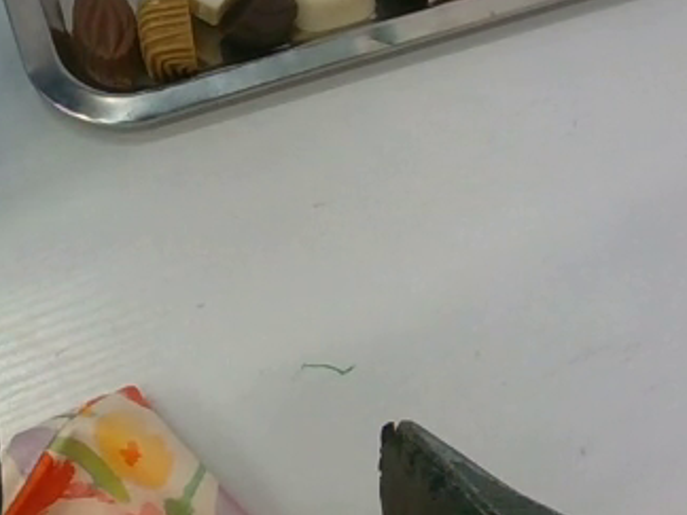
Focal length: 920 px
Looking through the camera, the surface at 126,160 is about 322 mm away.
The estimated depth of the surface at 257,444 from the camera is 289 mm.
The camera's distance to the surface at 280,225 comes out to 320 mm.
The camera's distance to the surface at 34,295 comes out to 298 mm.
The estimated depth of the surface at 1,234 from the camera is 305 mm.
